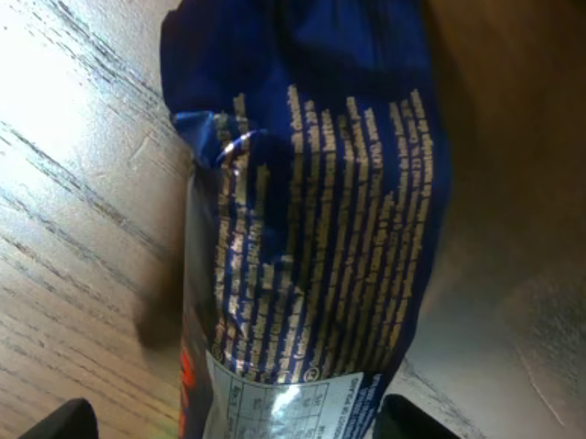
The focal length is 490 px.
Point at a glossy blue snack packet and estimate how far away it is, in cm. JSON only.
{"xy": [300, 97], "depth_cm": 5.2}
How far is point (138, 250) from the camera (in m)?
0.094
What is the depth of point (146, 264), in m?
0.096
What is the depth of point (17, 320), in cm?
10.8
